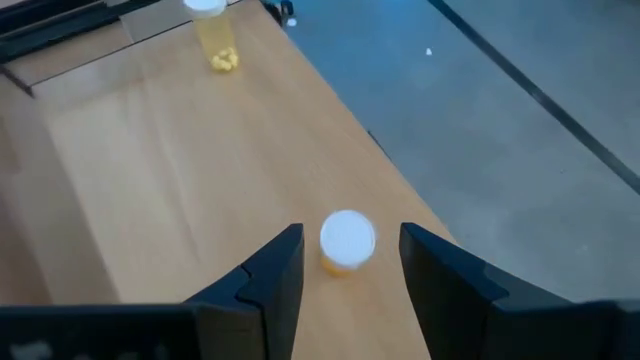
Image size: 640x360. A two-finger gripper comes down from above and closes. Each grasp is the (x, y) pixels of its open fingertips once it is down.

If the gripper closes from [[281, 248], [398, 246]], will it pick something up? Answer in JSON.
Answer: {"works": true}

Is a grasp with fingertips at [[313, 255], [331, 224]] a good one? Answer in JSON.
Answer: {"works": false, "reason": "too_narrow"}

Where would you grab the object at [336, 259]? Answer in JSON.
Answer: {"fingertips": [[302, 227], [379, 271]]}

